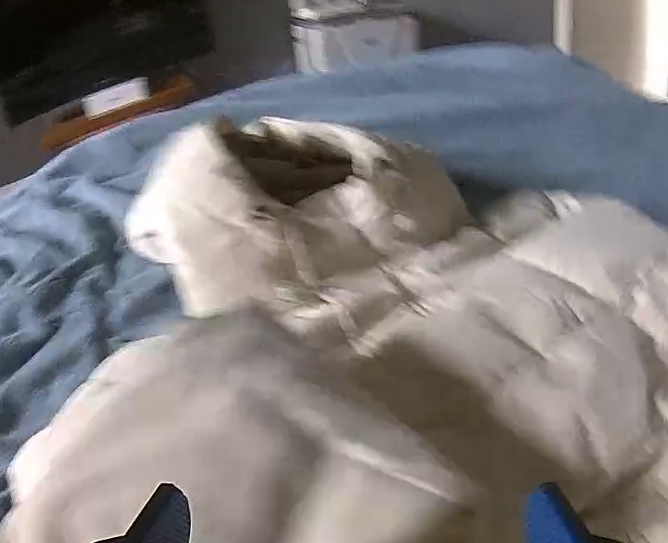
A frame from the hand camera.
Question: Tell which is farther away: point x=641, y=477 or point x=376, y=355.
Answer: Point x=376, y=355.

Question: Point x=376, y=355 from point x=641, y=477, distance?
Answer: About 7.0 inches.

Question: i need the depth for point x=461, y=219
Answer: About 17.4 inches.

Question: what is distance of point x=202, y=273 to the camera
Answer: About 15.2 inches.

